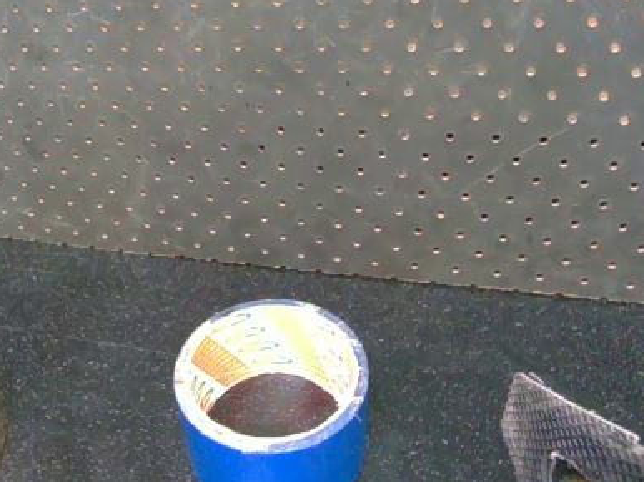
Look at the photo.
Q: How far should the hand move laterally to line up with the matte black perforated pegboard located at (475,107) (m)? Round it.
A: Right by 0.12m.
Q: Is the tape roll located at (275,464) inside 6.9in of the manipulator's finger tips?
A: Yes.
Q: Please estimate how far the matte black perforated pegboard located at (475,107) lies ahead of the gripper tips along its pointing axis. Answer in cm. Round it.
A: ~24cm.
